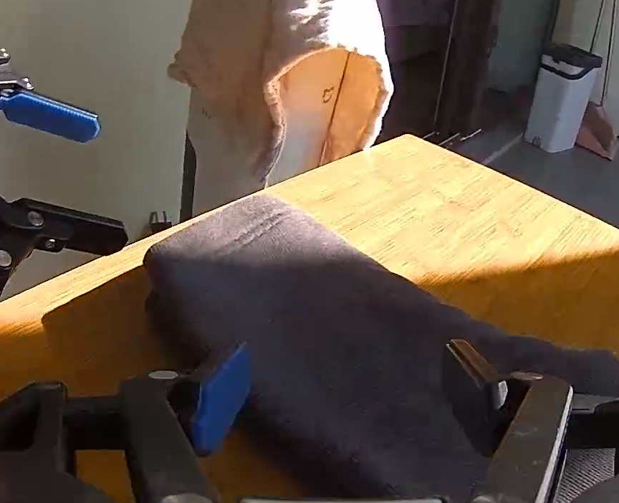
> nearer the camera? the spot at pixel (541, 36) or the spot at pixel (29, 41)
the spot at pixel (29, 41)
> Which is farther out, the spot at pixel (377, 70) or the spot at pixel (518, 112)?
the spot at pixel (518, 112)
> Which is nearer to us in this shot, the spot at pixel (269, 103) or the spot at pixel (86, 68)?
the spot at pixel (269, 103)
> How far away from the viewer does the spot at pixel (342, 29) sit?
351 millimeters
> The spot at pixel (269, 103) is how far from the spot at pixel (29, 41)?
298 millimeters
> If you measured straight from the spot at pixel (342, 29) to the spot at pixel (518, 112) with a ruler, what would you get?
2075 millimeters
